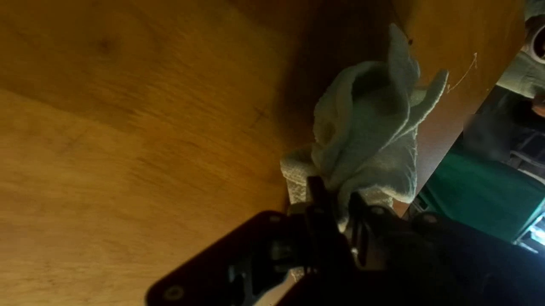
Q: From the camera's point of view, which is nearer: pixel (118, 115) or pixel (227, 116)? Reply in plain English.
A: Closer: pixel (118, 115)
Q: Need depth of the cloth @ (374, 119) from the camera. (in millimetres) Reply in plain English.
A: 165 millimetres from the camera.
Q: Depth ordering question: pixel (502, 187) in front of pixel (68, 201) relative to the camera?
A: no
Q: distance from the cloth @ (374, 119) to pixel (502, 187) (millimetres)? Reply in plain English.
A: ~2493 millimetres
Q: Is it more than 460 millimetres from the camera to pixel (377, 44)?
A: no
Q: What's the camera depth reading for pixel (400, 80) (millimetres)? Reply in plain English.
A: 174 millimetres or so.
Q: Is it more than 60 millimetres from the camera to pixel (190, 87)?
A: yes
